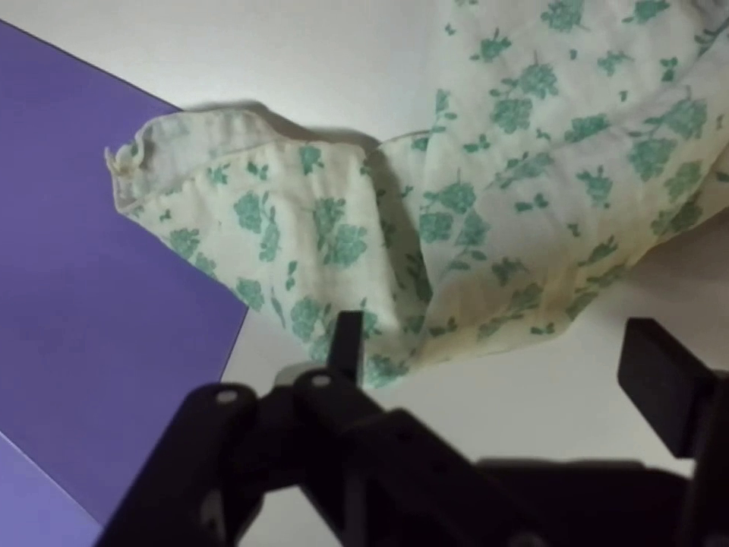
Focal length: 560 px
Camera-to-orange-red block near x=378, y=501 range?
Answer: I can't spot any orange-red block.
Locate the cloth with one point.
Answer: x=528, y=206
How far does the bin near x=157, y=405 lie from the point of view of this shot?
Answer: No bin in view, so I can't say.
